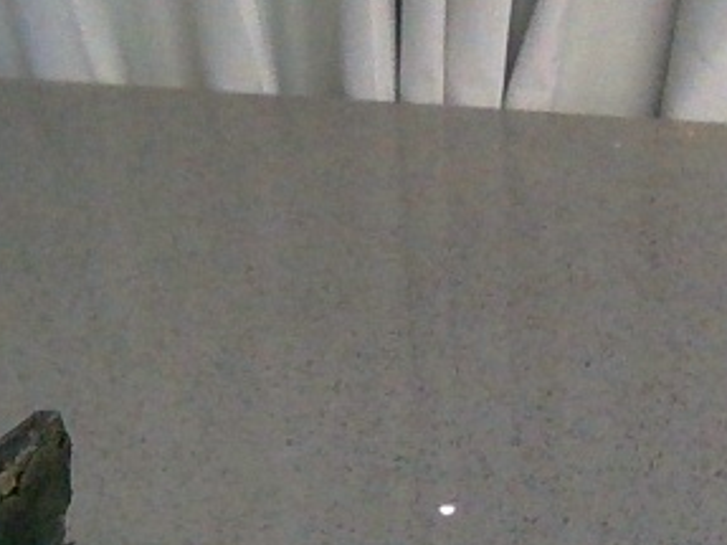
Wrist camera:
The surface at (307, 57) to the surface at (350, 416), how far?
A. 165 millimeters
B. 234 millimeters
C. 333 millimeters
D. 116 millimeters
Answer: C. 333 millimeters
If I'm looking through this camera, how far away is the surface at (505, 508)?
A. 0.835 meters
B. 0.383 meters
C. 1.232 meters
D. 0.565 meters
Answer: B. 0.383 meters
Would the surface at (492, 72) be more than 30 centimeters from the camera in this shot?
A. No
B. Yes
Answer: B. Yes
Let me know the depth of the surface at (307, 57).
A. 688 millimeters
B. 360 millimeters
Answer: A. 688 millimeters
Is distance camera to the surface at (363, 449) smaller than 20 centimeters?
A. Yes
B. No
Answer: B. No
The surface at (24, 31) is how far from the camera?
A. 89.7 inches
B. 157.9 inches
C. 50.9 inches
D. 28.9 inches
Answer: D. 28.9 inches
